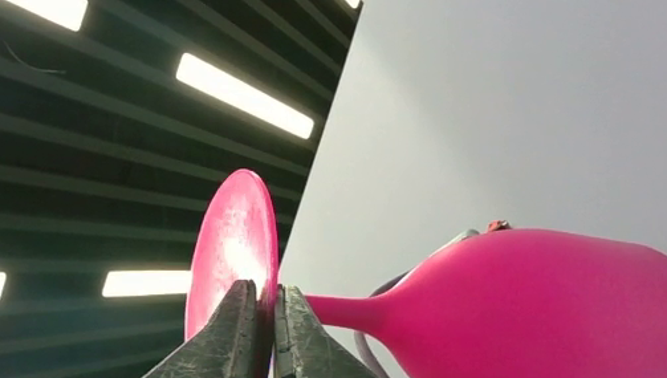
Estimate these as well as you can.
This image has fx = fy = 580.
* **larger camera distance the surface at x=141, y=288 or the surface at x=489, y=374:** The surface at x=141, y=288
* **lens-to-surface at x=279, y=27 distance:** 2.8 metres
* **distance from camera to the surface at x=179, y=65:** 2.2 metres
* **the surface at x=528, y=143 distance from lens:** 0.8 metres
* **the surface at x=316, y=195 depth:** 0.9 metres
